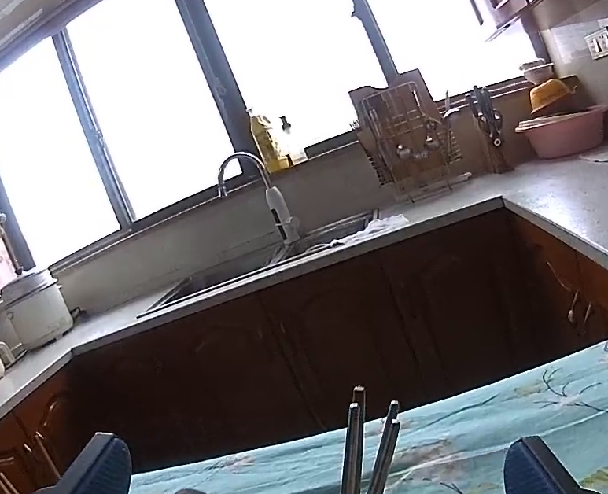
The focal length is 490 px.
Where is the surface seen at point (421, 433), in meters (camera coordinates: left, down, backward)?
(-0.119, 0.186, -0.453)

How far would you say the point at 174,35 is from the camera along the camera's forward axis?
1939mm

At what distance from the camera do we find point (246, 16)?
1.89 meters

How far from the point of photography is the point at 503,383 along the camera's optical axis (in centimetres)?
48.5

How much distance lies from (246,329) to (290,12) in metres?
1.32

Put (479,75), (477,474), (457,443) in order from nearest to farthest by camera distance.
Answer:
1. (477,474)
2. (457,443)
3. (479,75)

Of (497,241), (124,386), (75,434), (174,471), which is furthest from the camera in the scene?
(124,386)

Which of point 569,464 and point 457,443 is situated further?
point 457,443

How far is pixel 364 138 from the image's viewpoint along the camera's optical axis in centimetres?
157.7

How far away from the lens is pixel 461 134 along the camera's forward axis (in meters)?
1.56

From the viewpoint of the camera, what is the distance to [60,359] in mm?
1418

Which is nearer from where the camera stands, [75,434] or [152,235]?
[75,434]

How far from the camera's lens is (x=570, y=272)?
0.82 meters

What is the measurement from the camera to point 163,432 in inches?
58.68

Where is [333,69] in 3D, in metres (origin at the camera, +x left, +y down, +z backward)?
(-0.118, -0.727, -1.892)

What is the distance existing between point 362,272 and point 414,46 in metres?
1.08

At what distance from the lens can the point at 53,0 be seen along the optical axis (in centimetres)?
188.8

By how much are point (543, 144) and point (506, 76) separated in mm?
496

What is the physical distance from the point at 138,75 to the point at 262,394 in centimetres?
148.5

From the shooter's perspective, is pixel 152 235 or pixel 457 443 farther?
pixel 152 235

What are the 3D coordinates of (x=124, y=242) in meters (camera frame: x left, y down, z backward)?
(0.778, -0.031, -2.014)

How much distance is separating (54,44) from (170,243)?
1174 millimetres

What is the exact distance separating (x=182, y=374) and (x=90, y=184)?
3.828 ft
